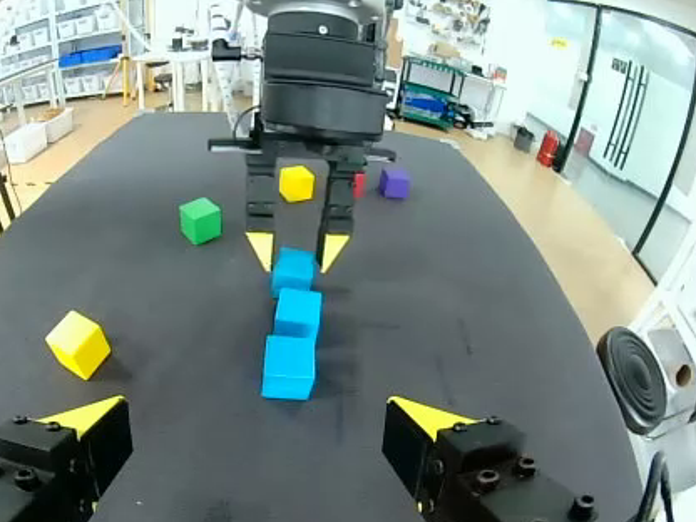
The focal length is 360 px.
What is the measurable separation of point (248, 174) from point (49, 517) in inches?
9.16

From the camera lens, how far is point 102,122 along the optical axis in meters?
2.58

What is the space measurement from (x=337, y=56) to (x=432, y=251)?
0.24 meters

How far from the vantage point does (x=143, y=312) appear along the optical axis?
9.36 inches

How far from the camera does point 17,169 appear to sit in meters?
1.77

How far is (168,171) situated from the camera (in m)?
0.42

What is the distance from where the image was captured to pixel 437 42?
384.4 centimetres

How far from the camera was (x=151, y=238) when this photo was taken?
0.31 meters

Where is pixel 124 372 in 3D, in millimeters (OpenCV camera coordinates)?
(-147, 75, 194)

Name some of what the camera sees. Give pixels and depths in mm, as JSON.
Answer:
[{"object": "purple cube", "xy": [392, 179], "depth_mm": 448}]

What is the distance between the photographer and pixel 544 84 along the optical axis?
13.195ft

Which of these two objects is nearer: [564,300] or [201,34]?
[564,300]

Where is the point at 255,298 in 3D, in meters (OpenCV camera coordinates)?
(-0.074, 0.030, 0.277)

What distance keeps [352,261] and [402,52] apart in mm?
4174

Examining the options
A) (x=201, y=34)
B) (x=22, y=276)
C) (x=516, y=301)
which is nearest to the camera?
(x=22, y=276)

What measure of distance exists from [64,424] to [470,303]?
33.0 cm

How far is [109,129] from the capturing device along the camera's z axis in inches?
96.41

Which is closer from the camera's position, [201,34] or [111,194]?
[111,194]
